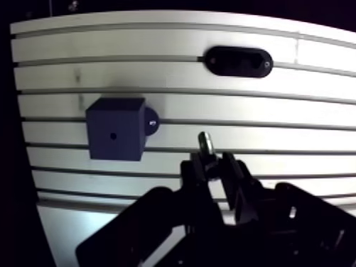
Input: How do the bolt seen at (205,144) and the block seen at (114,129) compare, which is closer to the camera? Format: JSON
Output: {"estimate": "bolt"}
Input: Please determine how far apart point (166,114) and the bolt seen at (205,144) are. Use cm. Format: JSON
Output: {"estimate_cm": 24.4}
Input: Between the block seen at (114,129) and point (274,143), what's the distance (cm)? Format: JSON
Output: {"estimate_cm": 26.5}
